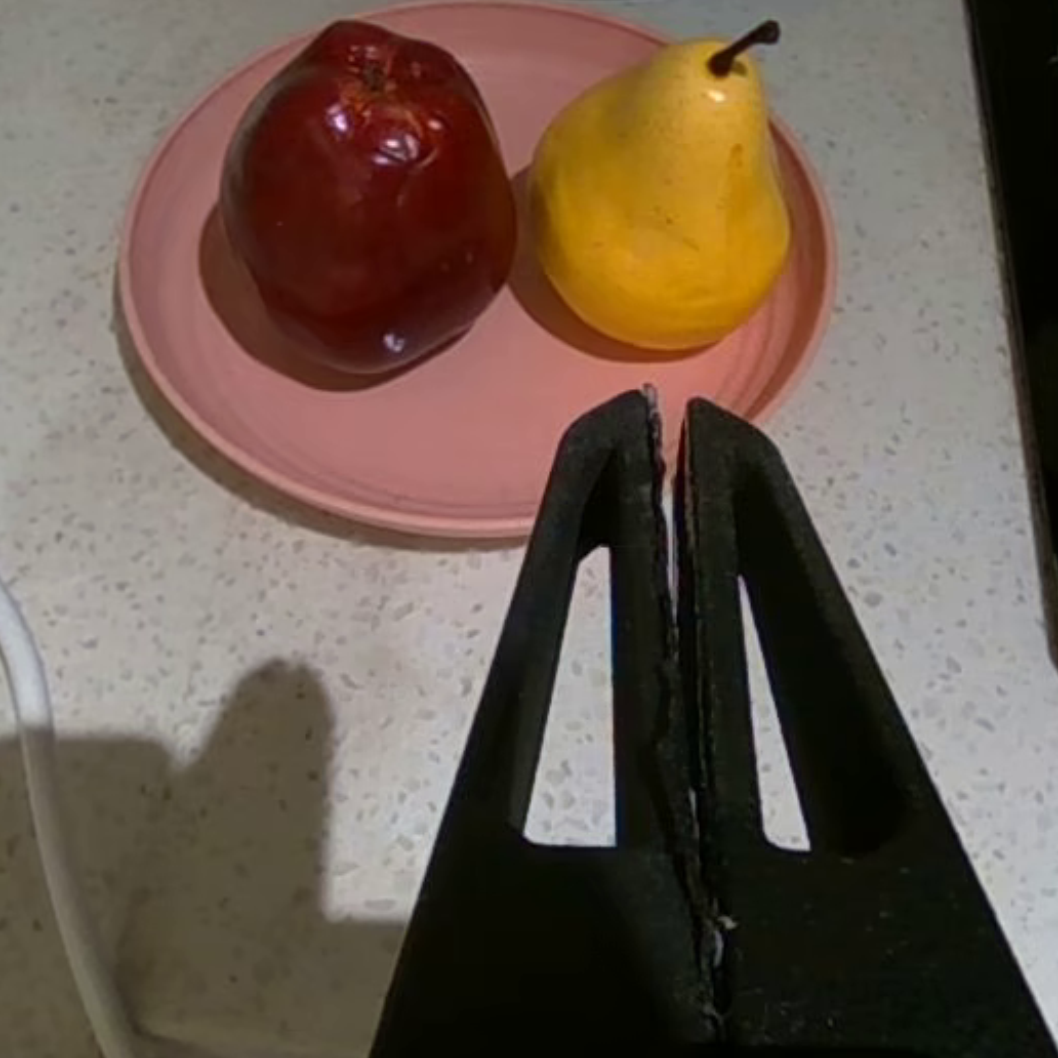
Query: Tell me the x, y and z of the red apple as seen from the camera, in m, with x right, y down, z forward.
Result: (-0.037, -0.071, 0.315)
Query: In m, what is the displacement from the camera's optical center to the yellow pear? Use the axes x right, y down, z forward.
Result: (0.031, -0.081, 0.333)
